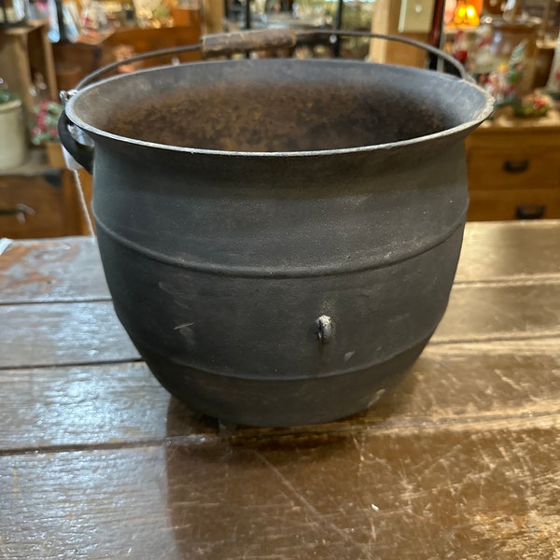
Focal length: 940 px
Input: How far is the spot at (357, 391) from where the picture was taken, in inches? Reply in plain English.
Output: The camera is 24.5 inches from the spot at (357, 391).
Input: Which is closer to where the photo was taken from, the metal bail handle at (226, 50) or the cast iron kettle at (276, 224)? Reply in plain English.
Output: The cast iron kettle sits closer.
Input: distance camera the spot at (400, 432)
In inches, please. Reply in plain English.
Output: The camera is 26.3 inches from the spot at (400, 432).
